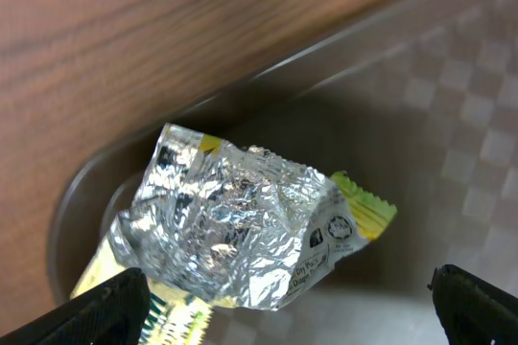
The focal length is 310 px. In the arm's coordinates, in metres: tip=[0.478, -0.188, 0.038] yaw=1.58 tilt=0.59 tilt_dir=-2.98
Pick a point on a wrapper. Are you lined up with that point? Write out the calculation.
Wrapper: pixel (240, 225)
Where the gripper would land: (285, 281)
Error right in the image ~ -0.016 m
Error up in the image ~ 0.017 m
Image right, in the arm's axes = (cos(yaw), sin(yaw)) = (cos(1.58), sin(1.58)) = (-0.009, 1.000)
Image up, in the arm's axes = (-sin(yaw), cos(yaw)) = (-1.000, -0.009)
Move = error right * image right + error up * image up = -0.016 * (-0.009, 1.000) + 0.017 * (-1.000, -0.009) = (-0.017, -0.016) m
Target = tip + move = (0.478, -0.188) + (-0.017, -0.016) = (0.461, -0.204) m
Length of the move = sqrt((-0.017)**2 + (-0.016)**2) = 0.023 m
Lined up (within 0.02 m)? 0.023 >= 0.02, so no
